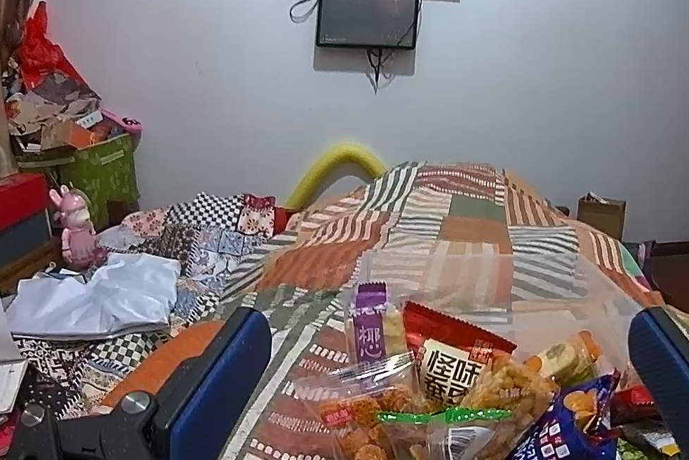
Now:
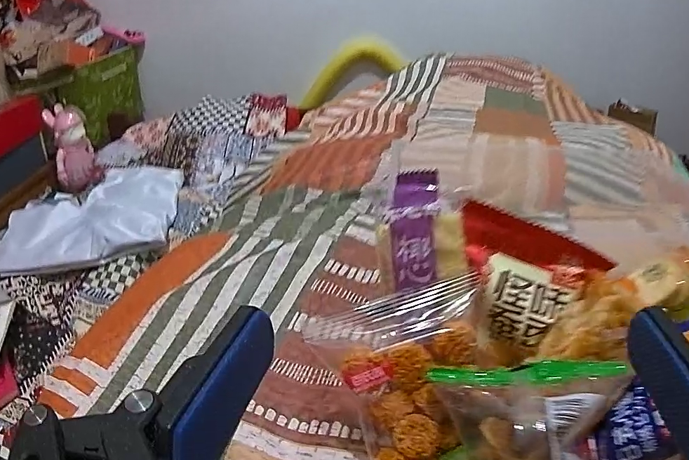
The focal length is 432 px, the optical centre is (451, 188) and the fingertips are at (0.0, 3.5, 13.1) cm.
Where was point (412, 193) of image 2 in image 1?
[369, 297]
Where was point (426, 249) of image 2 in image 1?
[378, 335]
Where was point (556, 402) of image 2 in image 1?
[456, 430]
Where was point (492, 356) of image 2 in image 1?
[426, 409]
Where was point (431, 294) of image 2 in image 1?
[381, 365]
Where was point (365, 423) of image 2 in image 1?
[337, 456]
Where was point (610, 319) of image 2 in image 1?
[504, 383]
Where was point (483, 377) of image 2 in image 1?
[413, 418]
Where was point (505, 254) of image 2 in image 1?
[435, 340]
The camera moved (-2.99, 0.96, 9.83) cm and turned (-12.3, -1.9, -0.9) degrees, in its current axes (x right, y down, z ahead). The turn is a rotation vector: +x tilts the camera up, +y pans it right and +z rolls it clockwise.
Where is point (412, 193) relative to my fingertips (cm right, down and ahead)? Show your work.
In image 1: (369, 297)
Lens distortion: too large to triangulate
Depth ~ 20.7 cm
Right of the camera = (x - centre x) * depth / focal length = (412 - 451) * 20.7 / 432 = -1.9 cm
Down from the camera = (y - centre y) * depth / focal length = (193 - 188) * 20.7 / 432 = 0.2 cm
From the fingertips = (right, down, depth) - fingertips = (-1.9, 0.2, 20.7) - (0.0, 3.5, 13.1) = (-1.9, -3.3, 7.6) cm
Is that point where the fingertips would close? no
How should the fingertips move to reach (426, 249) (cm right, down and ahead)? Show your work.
In image 1: (378, 335)
Lens distortion: too large to triangulate
Depth ~ 20.1 cm
Right of the camera = (x - centre x) * depth / focal length = (426 - 451) * 20.1 / 432 = -1.2 cm
Down from the camera = (y - centre y) * depth / focal length = (249 - 188) * 20.1 / 432 = 2.8 cm
From the fingertips = (right, down, depth) - fingertips = (-1.2, 2.8, 20.1) - (0.0, 3.5, 13.1) = (-1.2, -0.7, 7.0) cm
Is that point where the fingertips would close? no
